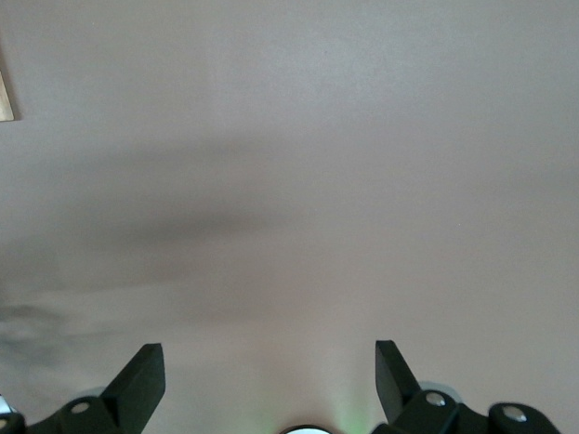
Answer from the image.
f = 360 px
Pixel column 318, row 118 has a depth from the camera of 0.519m.
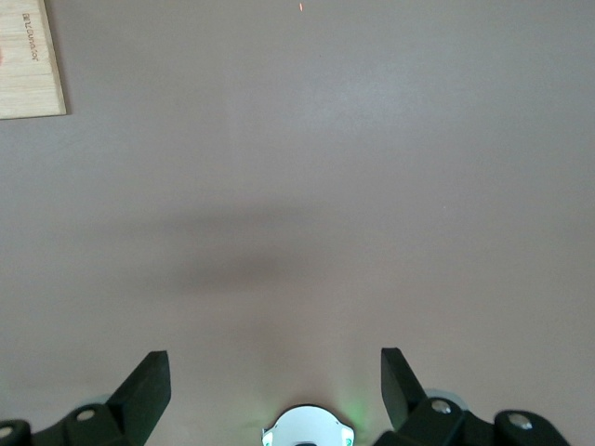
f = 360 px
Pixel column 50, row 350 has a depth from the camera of 0.725m.
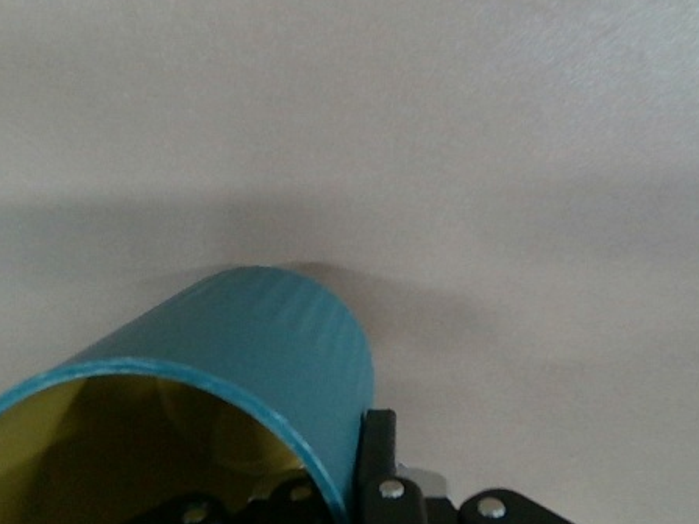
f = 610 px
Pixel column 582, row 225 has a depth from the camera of 0.204m.
